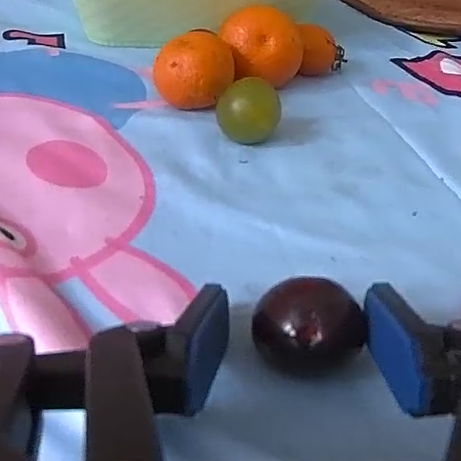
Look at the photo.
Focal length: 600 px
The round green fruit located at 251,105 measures 1.1 in across.
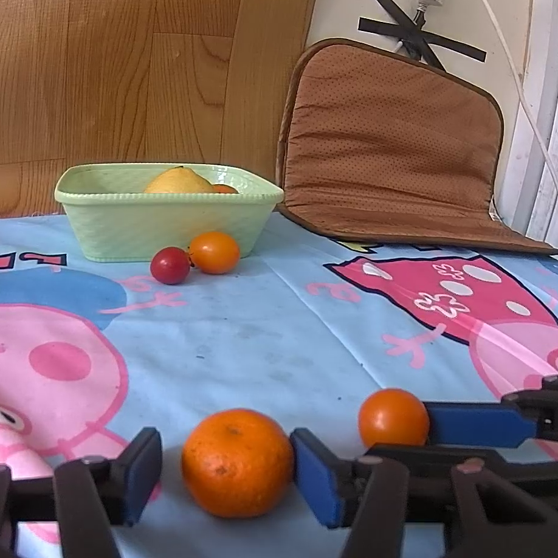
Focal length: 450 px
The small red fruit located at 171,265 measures 1.0 in across.
